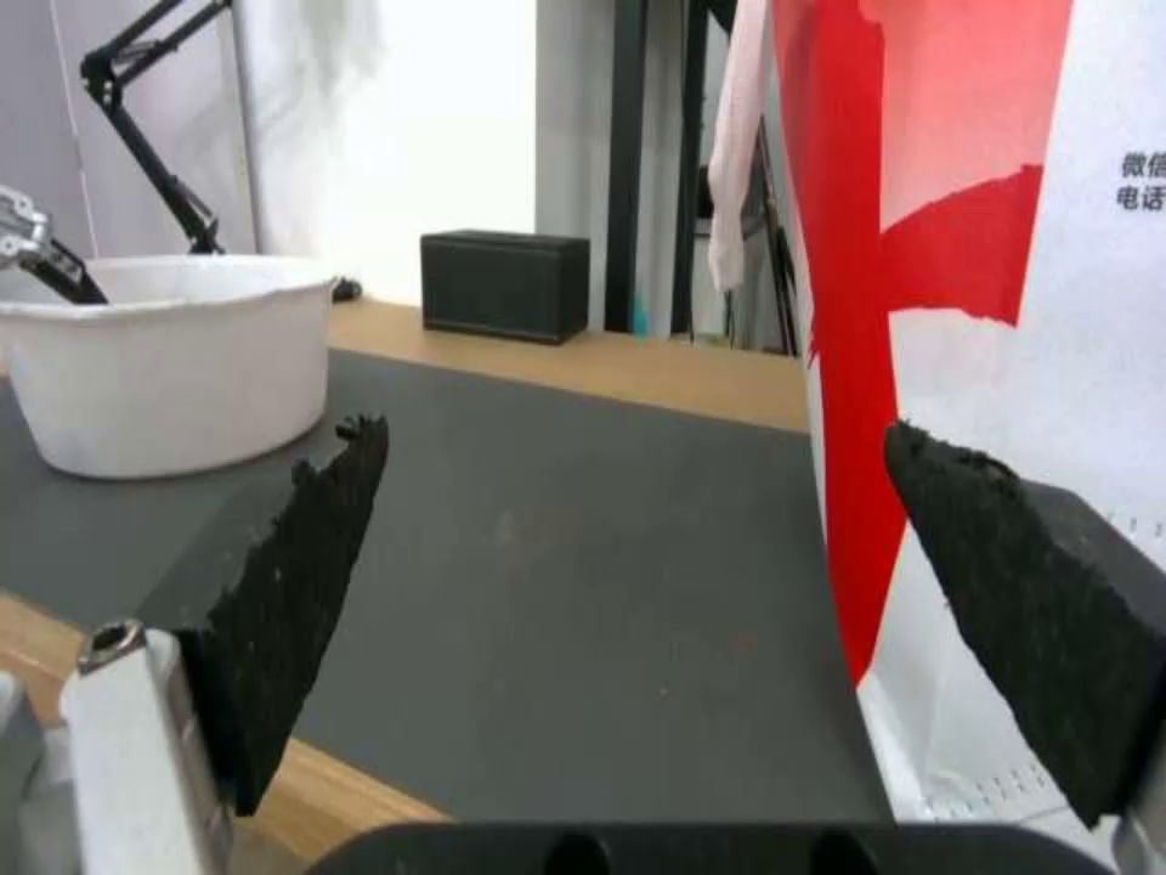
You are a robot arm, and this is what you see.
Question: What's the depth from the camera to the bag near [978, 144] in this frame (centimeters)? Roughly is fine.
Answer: Roughly 17 cm

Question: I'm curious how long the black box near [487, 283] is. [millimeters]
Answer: Roughly 226 mm

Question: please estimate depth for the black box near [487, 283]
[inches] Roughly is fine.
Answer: Roughly 30 in

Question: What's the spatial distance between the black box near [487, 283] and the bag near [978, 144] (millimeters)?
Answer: Roughly 655 mm

